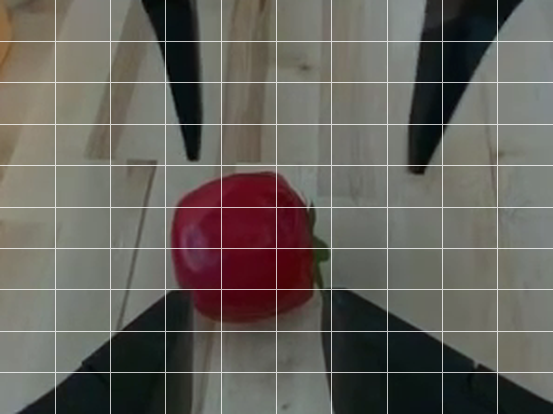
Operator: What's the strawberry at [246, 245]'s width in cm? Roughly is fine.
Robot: 6 cm
